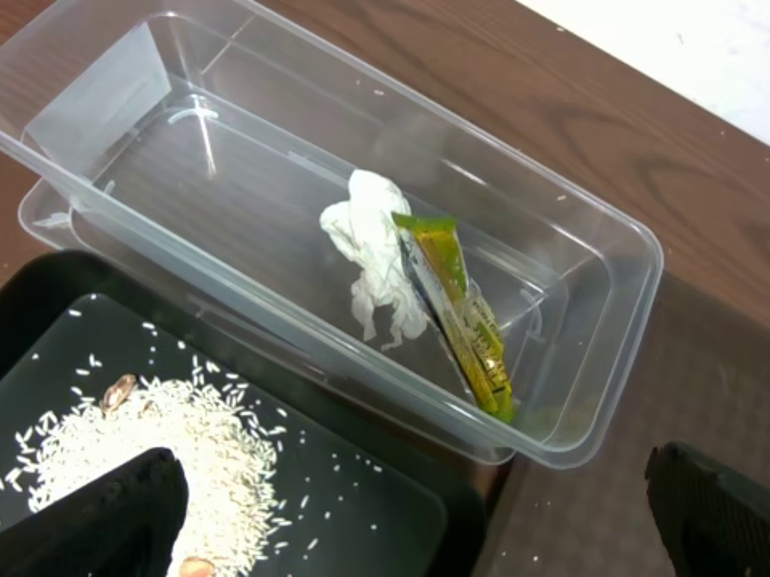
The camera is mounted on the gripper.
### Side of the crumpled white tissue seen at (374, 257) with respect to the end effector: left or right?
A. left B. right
A

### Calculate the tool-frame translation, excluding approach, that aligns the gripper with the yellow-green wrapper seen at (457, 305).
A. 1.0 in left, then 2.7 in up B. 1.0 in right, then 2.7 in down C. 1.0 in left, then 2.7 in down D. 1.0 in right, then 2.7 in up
B

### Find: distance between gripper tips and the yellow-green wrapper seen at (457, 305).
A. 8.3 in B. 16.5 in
A

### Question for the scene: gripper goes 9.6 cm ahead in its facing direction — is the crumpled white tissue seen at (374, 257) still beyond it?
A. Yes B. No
A

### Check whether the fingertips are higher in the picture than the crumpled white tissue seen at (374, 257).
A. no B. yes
A

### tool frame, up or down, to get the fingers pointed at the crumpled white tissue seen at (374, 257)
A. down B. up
A

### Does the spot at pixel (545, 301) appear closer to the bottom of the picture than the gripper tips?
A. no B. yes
A

